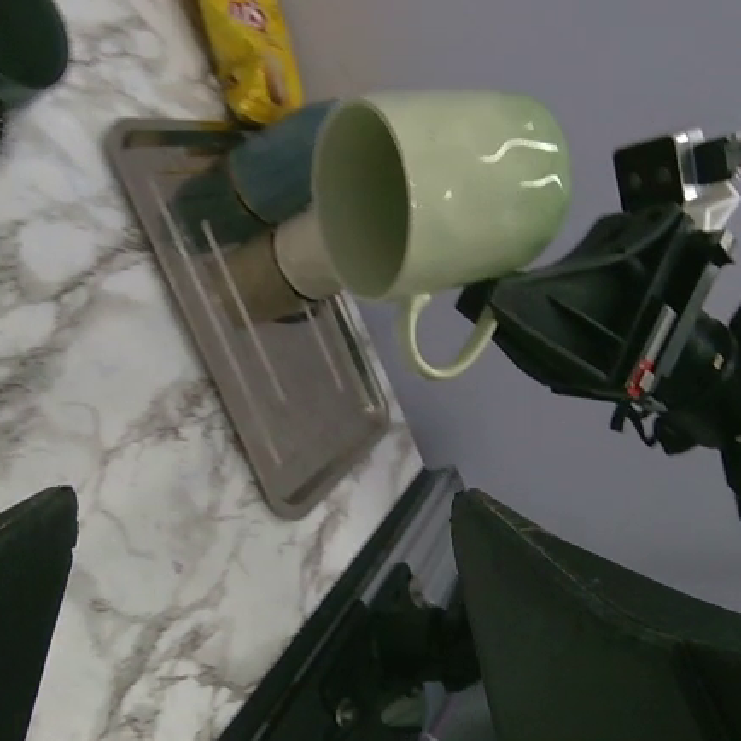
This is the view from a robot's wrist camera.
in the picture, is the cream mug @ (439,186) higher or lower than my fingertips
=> Higher
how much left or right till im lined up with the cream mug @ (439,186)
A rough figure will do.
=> 6 centimetres to the right
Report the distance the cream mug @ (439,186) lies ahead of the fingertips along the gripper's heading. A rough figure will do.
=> About 15 centimetres
